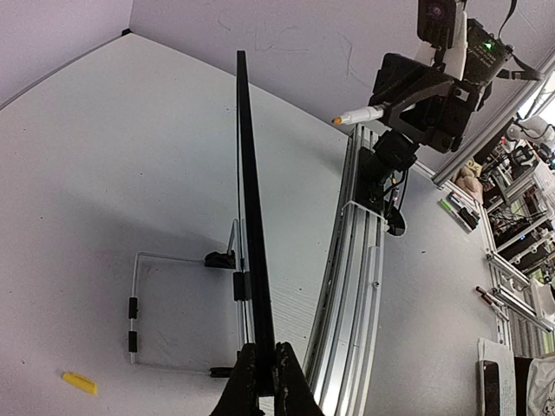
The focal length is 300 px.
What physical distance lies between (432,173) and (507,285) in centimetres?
42.6

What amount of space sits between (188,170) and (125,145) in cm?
12.7

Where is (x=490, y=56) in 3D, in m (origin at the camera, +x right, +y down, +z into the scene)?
(0.227, -0.150, 0.219)

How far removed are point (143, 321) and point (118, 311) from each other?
0.035 m

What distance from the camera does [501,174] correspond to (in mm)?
3051

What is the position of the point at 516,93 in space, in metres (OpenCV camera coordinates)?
(0.646, -0.287, 0.549)

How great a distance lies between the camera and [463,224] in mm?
742

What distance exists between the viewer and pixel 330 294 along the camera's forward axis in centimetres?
45.5

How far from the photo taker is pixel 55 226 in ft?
1.128

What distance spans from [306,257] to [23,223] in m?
0.449

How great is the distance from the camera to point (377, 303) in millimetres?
465

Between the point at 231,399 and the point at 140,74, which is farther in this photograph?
the point at 140,74

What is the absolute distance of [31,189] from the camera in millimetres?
355

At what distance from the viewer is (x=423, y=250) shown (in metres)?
0.602

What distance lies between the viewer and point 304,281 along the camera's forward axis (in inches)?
17.85

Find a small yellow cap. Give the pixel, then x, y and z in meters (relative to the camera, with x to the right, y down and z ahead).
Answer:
(79,382), at (-0.220, 0.208, 0.247)

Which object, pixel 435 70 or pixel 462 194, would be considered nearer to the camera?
pixel 435 70

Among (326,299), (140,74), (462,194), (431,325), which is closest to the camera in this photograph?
(326,299)
